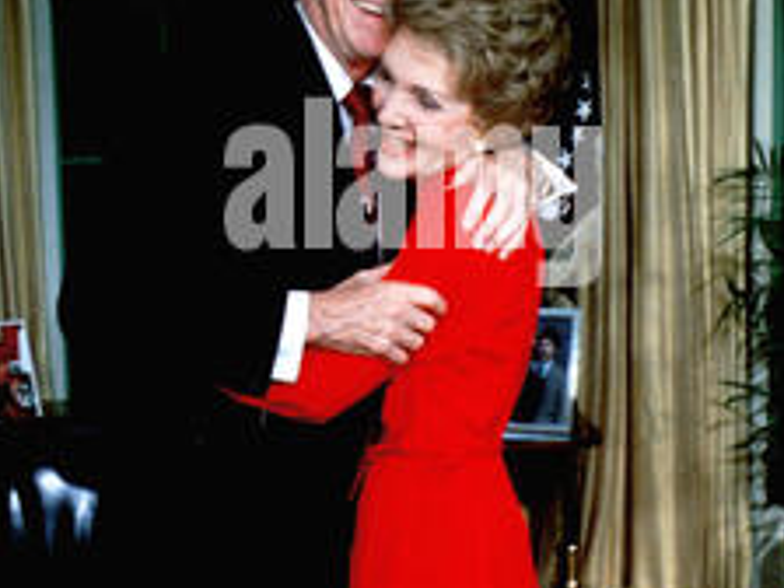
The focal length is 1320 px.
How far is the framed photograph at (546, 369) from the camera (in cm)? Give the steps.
Edge pixels: (573, 308), (536, 441)
Physical span ≈ 34.3 cm
Apparent span = √((573 − 536)² + (441 − 308)²) = 138 px
Distance = focal length × physical span ÷ apparent span = 1320 × 34.3 ÷ 138 = 328.1 cm
